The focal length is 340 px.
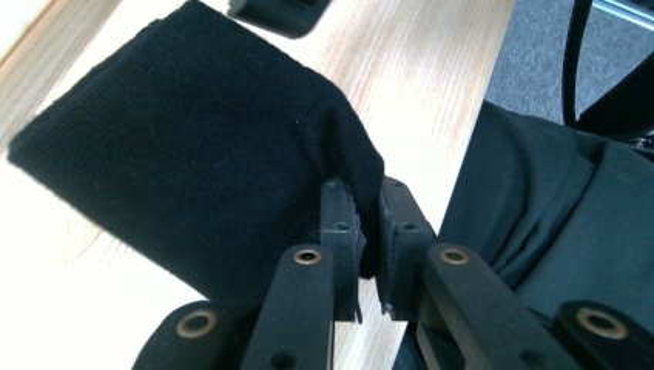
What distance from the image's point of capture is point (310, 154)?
0.094 m

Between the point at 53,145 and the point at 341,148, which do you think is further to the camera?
the point at 341,148

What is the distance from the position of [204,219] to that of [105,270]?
0.241 ft

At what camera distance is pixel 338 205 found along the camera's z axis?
0.276 ft

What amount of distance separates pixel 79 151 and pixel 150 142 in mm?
13

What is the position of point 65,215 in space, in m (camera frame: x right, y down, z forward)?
(-0.103, 0.012, 0.131)

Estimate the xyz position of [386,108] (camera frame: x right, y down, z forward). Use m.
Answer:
(0.027, -0.035, 0.152)

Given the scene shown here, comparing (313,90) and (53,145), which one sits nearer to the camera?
(53,145)

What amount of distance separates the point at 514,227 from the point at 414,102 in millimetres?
113

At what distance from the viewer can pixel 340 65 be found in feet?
0.510

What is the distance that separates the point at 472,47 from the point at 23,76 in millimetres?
204

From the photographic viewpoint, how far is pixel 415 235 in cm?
7.4

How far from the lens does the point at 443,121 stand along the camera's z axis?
6.04 inches

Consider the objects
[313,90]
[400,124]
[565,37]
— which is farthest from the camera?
[565,37]

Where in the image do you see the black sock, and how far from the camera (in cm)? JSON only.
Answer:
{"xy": [201, 168], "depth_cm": 8.1}

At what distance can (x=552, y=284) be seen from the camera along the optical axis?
192mm

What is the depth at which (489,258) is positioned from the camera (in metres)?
0.207

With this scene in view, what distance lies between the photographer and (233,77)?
7.9 centimetres
